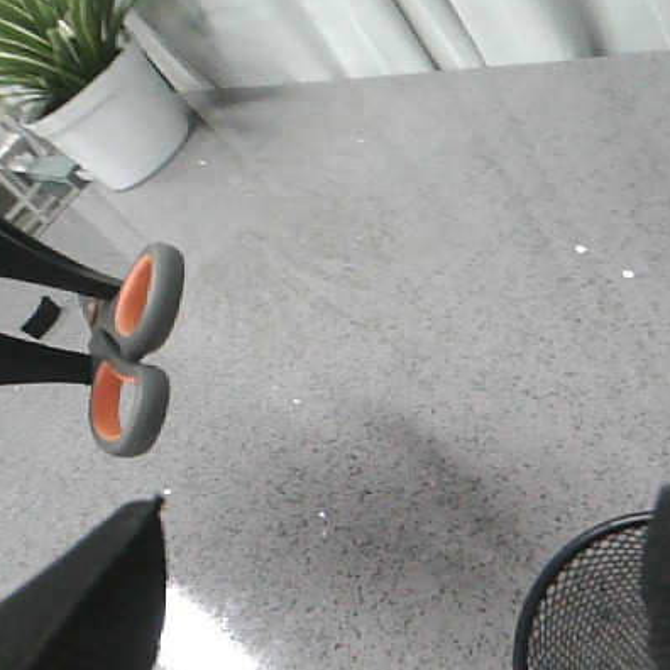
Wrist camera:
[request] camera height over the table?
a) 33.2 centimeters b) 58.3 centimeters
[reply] a)
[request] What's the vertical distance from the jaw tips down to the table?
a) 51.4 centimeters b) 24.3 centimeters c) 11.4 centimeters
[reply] b)
